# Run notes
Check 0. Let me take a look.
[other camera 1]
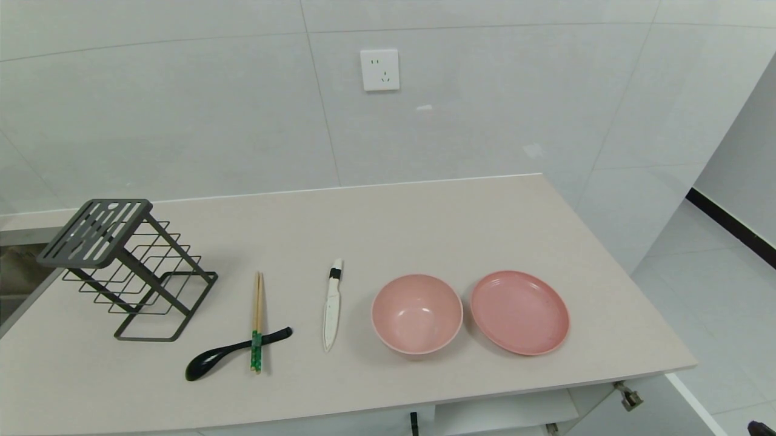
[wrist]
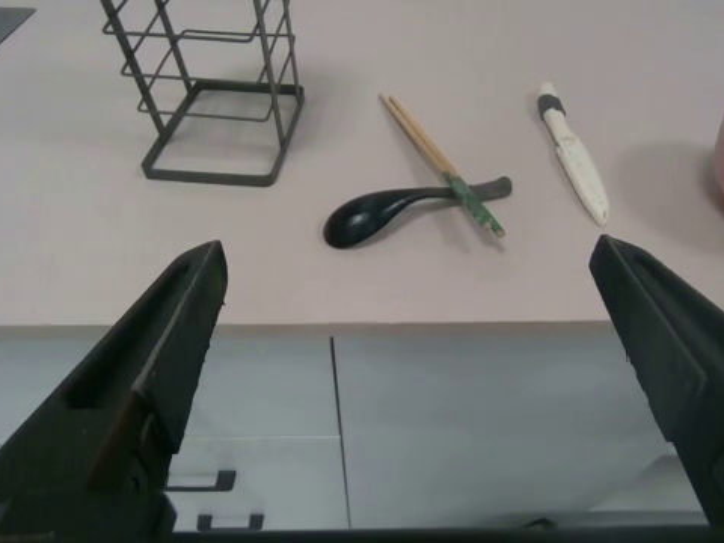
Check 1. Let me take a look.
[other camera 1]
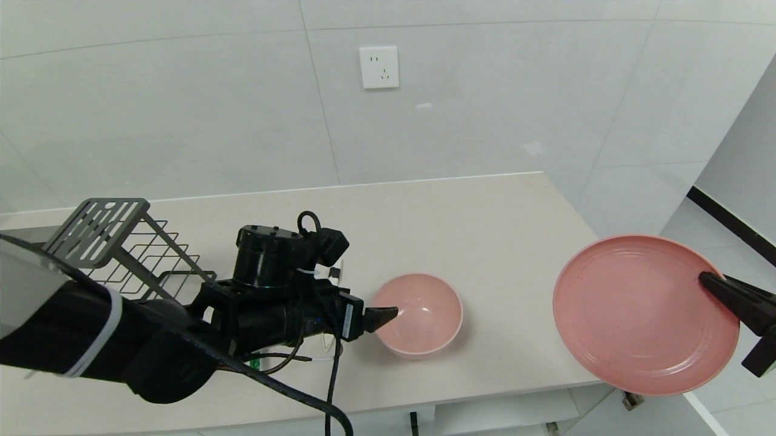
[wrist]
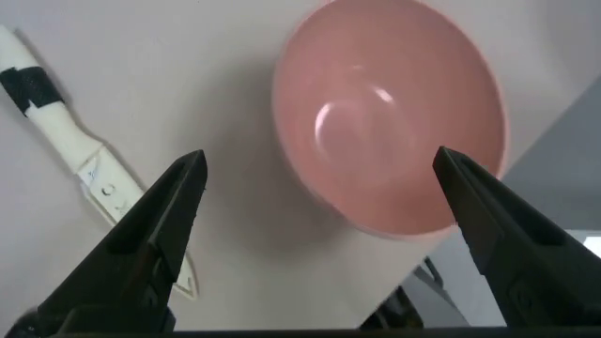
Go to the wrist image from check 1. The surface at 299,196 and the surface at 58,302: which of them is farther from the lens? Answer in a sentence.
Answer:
The more distant is the surface at 299,196.
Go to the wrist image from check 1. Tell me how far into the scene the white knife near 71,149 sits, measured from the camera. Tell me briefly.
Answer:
Looks like 18.7 cm.
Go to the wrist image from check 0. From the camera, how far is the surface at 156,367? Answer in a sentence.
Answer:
It's 8.7 cm away.
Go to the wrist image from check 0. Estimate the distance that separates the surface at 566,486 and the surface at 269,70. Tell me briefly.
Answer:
Around 70.5 cm.
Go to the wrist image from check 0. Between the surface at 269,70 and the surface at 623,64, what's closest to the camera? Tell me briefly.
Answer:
Closer: the surface at 269,70
